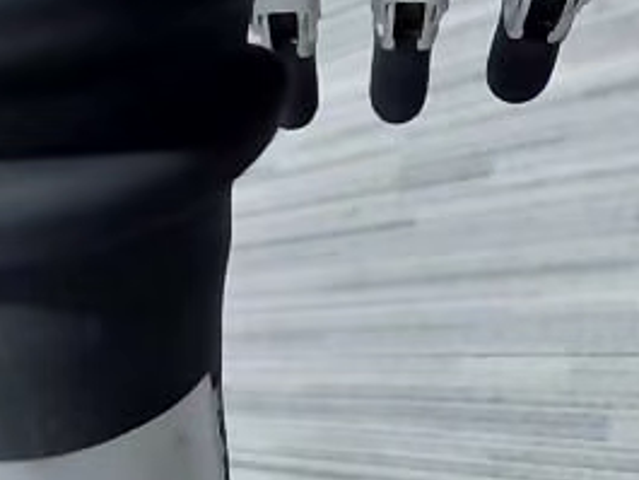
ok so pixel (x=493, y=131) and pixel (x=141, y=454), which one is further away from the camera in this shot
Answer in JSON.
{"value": "pixel (x=493, y=131)"}
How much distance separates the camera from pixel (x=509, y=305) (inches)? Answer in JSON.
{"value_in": 28.1}
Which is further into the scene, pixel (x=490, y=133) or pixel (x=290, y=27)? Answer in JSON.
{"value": "pixel (x=490, y=133)"}
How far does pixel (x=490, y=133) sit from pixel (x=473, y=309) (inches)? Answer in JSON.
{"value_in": 8.0}
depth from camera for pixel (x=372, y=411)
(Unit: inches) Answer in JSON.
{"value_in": 30.5}
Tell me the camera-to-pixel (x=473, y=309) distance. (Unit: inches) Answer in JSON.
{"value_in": 29.1}
